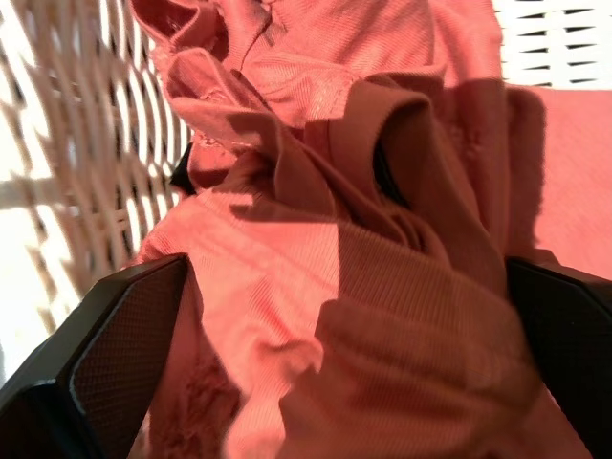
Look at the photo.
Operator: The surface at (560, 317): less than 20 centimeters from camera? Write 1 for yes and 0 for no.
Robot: 1
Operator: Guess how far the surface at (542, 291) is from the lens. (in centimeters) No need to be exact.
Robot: Somewhere near 8 centimeters.
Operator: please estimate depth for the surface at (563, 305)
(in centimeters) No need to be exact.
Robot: Roughly 7 centimeters from the viewpoint.
